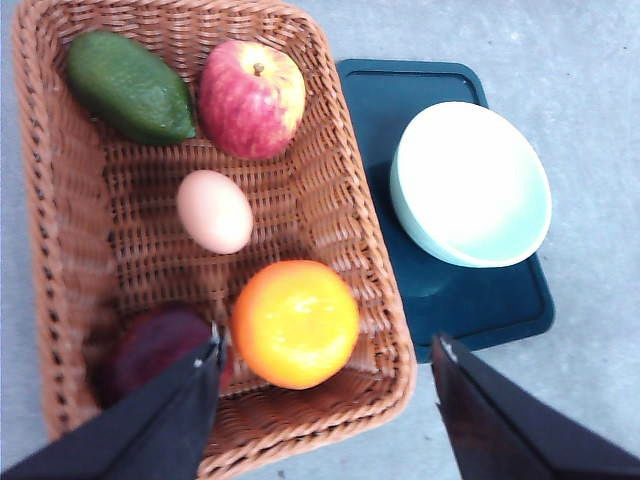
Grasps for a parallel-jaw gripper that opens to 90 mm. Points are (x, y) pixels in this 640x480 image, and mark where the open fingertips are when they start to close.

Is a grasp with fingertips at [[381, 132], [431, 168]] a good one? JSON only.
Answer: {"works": true}

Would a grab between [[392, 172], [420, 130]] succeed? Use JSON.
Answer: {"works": false, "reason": "too_narrow"}

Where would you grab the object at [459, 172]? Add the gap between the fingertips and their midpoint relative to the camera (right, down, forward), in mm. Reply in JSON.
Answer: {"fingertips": [[385, 250], [419, 207]], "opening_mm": 51, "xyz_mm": [55, -8, 352]}

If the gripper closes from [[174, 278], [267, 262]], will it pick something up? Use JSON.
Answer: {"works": false, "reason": "slips"}

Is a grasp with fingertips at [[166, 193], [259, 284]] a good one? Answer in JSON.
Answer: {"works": false, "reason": "blocked"}

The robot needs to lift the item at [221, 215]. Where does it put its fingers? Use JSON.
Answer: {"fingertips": [[158, 222], [259, 218]]}

